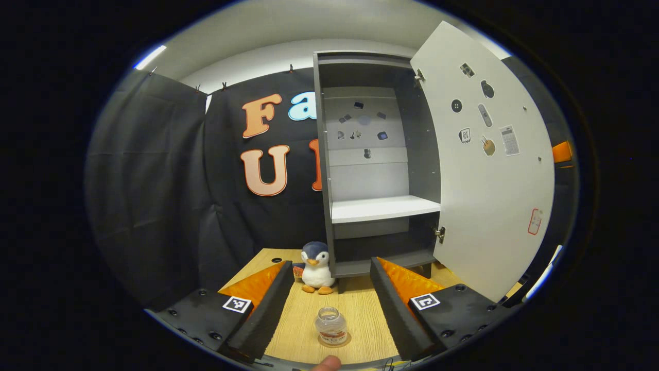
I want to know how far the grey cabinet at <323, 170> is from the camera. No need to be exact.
Depth: 445 mm.
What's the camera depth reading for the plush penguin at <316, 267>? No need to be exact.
Roughly 548 mm from the viewpoint.
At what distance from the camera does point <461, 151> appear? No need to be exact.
Point <461, 151> sits about 308 mm away.
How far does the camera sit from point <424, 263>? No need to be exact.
Close to 426 mm.
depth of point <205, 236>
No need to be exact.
811 mm.
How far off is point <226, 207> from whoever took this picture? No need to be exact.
Looks like 974 mm.
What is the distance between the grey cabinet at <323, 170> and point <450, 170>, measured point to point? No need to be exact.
The distance is about 367 mm.
